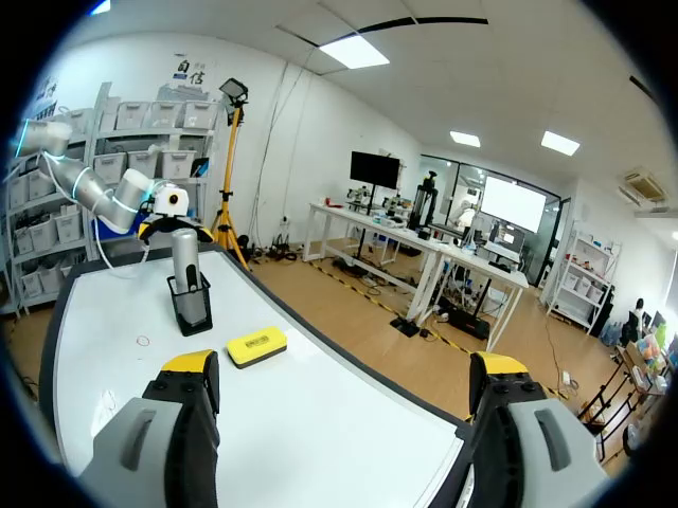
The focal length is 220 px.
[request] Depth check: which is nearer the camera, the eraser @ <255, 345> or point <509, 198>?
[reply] It looks like the eraser @ <255, 345> is nearer.
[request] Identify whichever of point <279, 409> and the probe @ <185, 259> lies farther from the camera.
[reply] Probably the probe @ <185, 259>.
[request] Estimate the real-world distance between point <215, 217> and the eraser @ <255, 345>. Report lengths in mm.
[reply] My estimate is 2310 millimeters.
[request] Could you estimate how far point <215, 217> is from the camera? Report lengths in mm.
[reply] Depth: 2166 millimeters.
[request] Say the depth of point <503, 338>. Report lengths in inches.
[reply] 73.3 inches.
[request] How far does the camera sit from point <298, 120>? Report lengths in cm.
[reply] 250.4 centimeters from the camera.
